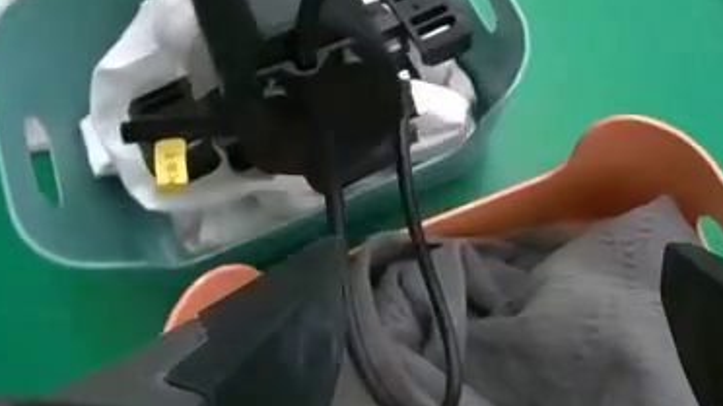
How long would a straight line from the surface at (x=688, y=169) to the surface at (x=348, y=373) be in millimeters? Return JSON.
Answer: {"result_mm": 197}
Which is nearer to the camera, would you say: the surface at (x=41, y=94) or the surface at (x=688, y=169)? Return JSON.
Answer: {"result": "surface at (x=688, y=169)"}
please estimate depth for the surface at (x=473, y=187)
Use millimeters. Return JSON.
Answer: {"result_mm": 429}
